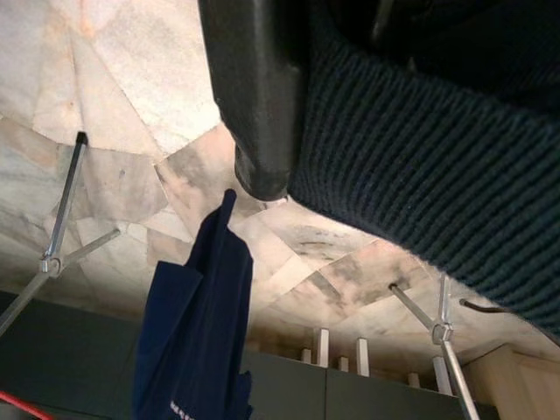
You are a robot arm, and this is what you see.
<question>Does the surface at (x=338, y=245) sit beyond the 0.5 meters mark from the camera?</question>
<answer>Yes</answer>
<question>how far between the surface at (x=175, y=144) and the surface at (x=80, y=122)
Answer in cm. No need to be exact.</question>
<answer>Roughly 26 centimeters</answer>
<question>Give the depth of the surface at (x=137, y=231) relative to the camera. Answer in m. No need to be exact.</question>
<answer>Roughly 1.24 meters</answer>
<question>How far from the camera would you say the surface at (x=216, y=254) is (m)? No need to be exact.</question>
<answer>Roughly 0.77 meters</answer>
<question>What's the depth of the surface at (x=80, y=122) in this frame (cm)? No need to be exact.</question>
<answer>Roughly 94 centimeters</answer>
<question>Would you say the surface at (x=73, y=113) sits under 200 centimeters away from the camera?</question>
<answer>Yes</answer>
